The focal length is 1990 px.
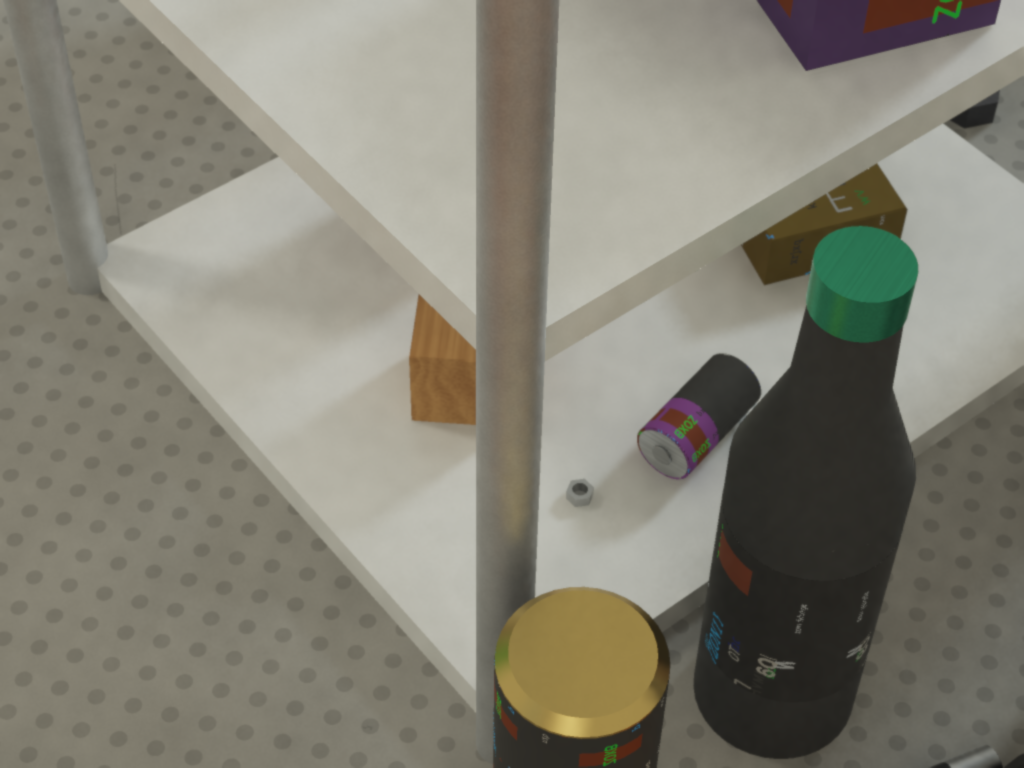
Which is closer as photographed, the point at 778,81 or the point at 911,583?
the point at 778,81

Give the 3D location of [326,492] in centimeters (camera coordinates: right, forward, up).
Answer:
(-7.3, 78.3, -4.3)

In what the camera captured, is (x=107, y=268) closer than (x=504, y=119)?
No

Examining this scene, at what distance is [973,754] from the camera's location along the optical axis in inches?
28.11

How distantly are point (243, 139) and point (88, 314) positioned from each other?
4.91 inches

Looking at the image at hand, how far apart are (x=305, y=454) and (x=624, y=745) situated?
0.246 m

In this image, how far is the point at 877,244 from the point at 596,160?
0.092 metres

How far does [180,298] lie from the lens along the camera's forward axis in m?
0.848

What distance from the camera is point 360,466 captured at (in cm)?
79.1

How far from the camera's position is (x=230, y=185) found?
892 mm

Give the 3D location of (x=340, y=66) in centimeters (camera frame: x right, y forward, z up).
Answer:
(-5.5, 63.6, 10.1)

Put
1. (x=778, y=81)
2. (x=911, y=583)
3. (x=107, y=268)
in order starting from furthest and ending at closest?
(x=107, y=268), (x=911, y=583), (x=778, y=81)

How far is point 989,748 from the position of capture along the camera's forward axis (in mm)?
715

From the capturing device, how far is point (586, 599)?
24.02 inches

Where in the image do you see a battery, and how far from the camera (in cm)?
(699, 416), 77.8 cm

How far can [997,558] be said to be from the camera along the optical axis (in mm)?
785

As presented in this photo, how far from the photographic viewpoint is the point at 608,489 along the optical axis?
2.578 ft

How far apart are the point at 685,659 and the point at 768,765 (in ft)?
0.173
